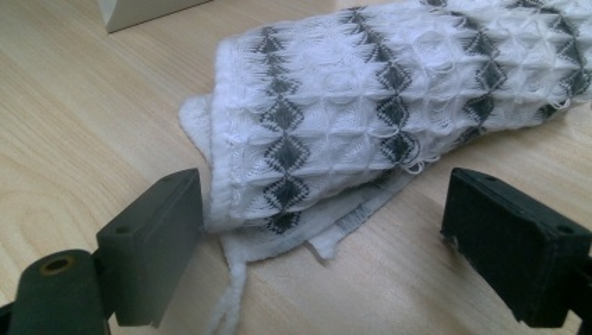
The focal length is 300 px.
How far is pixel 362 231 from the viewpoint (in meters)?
0.103

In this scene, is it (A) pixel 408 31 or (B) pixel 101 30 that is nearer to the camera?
(A) pixel 408 31

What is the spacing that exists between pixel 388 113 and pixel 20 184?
135 mm

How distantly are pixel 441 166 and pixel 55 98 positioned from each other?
165 millimetres

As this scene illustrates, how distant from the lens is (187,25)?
15.5cm

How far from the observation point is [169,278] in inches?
2.81

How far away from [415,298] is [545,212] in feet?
0.153

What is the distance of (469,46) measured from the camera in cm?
9.9

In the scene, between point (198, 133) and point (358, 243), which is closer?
point (358, 243)

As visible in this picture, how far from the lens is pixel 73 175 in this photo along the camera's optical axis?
0.114m

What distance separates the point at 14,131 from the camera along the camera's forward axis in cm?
12.4

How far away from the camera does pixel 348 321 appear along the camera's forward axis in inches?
3.55

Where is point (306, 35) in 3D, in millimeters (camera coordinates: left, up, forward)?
(-3, 39, 91)

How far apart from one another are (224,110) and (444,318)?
89mm

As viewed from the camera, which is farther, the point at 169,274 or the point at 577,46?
the point at 577,46

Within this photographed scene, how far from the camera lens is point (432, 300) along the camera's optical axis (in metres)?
0.093

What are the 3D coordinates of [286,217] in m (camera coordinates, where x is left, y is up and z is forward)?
(0.003, -0.016, 0.099)
